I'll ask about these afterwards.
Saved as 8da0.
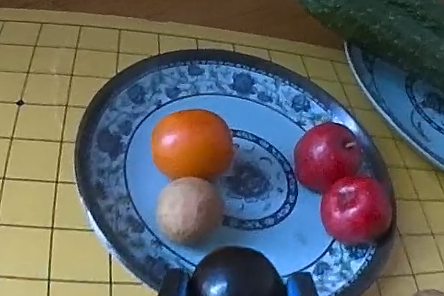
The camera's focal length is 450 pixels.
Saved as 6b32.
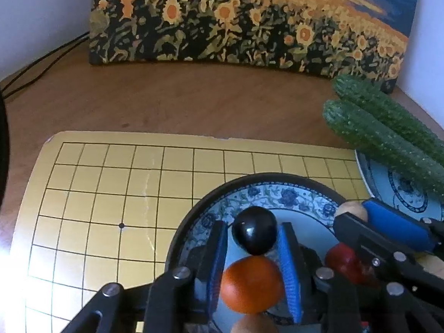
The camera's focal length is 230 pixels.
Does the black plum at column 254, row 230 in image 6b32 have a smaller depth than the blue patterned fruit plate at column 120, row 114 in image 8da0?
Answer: yes
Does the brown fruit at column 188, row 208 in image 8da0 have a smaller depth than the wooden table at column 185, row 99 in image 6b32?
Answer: yes
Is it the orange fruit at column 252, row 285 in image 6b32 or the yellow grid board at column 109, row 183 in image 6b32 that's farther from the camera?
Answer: the yellow grid board
